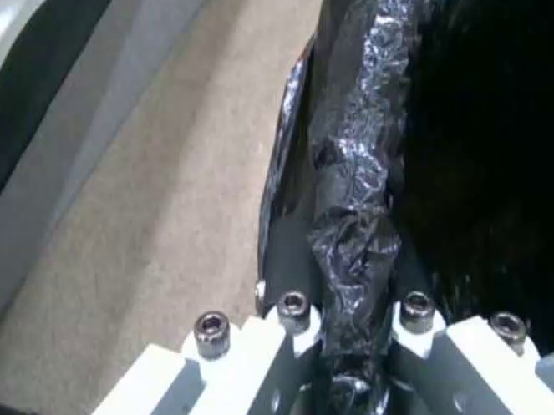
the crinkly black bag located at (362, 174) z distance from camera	11 centimeters
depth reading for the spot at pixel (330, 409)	9 centimeters
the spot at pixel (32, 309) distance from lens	54 centimeters
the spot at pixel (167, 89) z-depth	66 centimeters
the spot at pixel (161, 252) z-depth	55 centimeters
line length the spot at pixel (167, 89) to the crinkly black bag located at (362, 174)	60 centimeters
